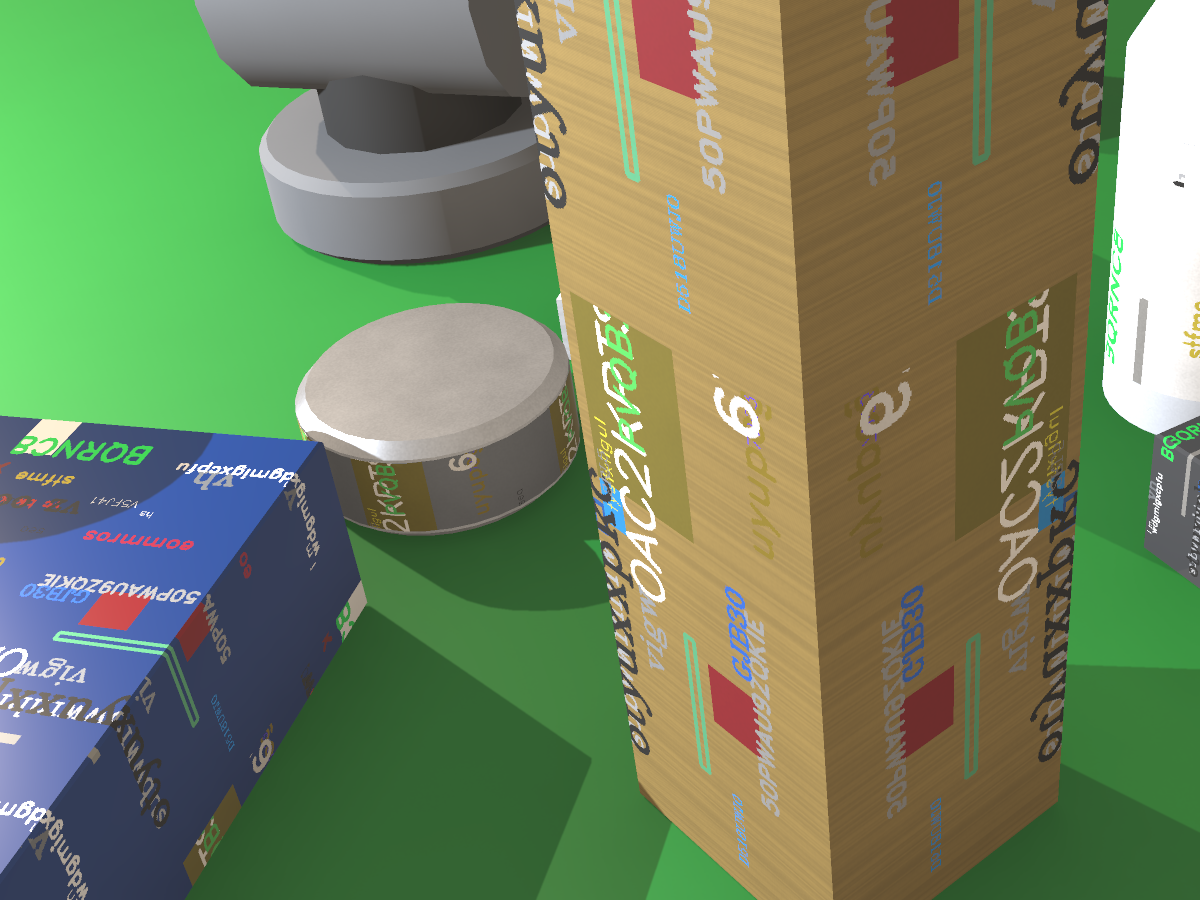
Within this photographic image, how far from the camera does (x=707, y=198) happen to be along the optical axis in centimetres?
24.6

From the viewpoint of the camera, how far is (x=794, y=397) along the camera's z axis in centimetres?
25.1

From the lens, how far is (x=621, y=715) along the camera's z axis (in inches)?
15.86

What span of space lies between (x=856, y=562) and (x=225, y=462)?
200 millimetres

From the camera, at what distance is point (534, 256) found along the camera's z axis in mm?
609

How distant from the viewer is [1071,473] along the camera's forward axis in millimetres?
307

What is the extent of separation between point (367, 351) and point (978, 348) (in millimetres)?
265

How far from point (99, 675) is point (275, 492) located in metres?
0.069

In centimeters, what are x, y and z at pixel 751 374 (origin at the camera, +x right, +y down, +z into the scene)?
(2.5, -1.2, 25.8)

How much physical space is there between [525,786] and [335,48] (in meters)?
0.316

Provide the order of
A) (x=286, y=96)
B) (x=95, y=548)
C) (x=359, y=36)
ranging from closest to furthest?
1. (x=95, y=548)
2. (x=359, y=36)
3. (x=286, y=96)

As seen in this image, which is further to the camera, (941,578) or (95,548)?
(95,548)

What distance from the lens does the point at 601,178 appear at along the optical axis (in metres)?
0.269

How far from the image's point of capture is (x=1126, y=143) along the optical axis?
17.21 inches

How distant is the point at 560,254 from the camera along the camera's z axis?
0.963 feet

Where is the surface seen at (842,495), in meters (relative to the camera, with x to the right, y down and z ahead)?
(0.041, 0.008, 0.265)

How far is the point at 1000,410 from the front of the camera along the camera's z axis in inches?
11.14

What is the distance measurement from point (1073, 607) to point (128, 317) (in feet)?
1.227

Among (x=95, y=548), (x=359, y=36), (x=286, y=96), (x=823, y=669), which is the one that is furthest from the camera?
(x=286, y=96)

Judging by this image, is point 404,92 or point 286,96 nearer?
point 404,92

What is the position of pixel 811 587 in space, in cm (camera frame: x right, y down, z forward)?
(3.6, 2.4, 27.2)

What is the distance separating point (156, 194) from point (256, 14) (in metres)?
0.140
